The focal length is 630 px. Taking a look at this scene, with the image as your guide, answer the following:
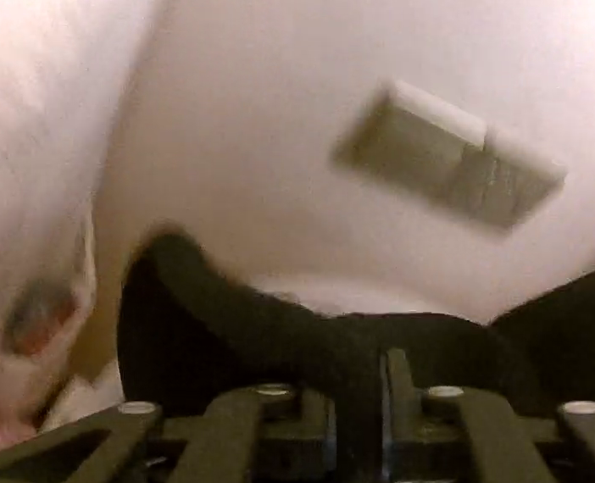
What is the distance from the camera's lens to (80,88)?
0.316 m

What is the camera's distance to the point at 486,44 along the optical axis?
0.376 m

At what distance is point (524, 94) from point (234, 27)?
20.0 cm

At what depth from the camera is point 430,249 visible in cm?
53.9

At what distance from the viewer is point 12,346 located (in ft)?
1.371

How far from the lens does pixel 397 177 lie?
47.5 cm

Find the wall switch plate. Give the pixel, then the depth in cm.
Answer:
(448,164), 46.0 cm

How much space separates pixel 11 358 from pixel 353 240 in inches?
11.48

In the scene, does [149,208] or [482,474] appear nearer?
[482,474]

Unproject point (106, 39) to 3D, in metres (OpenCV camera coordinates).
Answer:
(-0.101, -0.103, 0.308)

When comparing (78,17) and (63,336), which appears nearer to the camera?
(78,17)

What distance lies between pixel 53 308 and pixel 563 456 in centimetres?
43.2

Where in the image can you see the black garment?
(308, 338)

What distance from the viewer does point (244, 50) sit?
1.304ft

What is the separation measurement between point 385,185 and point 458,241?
0.095 meters

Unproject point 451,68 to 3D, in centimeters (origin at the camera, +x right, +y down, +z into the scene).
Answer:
(9.9, -11.3, 39.4)

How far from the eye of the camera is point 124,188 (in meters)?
0.500

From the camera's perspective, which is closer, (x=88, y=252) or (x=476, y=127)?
(x=476, y=127)

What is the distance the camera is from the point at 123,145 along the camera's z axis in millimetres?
469
